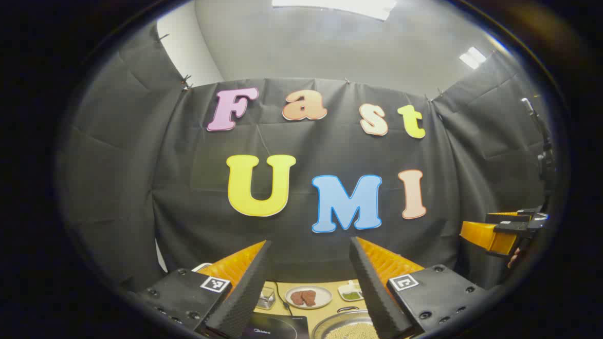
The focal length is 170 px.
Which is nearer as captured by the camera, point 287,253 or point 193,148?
point 287,253

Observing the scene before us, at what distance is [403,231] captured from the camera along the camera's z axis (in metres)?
0.80

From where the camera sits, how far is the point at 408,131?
3.255 ft

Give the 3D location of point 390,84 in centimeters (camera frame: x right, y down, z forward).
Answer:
(162.7, -179.4, 232.8)

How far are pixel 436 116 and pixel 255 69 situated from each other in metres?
2.93

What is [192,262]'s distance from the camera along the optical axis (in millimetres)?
687

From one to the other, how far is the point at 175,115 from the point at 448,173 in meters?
2.10

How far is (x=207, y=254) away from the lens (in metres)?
0.71

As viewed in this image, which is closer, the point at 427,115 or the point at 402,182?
the point at 402,182

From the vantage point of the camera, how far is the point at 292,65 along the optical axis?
7.614 ft

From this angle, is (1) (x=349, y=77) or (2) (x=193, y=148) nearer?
(2) (x=193, y=148)

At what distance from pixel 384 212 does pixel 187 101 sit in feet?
5.38

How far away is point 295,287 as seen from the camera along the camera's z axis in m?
0.63

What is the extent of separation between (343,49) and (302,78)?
1.72 metres

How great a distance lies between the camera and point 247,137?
913 millimetres

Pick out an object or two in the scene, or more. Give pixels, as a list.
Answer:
- pot (346, 336)
- small glass container (266, 297)
- black induction cooktop (267, 334)

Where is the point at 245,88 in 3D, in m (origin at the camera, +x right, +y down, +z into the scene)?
(-0.413, -0.672, 1.014)

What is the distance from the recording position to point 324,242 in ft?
2.57
